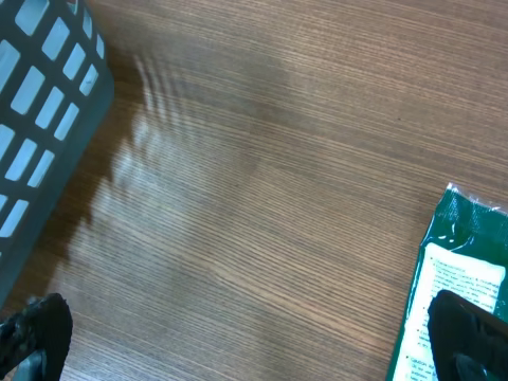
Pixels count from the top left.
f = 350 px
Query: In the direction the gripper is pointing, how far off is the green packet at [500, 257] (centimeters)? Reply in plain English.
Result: About 12.0cm.
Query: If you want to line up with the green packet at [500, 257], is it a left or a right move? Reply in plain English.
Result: My answer: right.
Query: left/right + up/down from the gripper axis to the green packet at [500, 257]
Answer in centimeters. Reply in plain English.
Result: The gripper should go 17.2cm right and 7.2cm down.
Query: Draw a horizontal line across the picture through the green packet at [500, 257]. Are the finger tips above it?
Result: No.
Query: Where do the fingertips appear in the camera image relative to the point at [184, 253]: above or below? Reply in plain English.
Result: In the camera image, the fingertips are below the point at [184, 253].
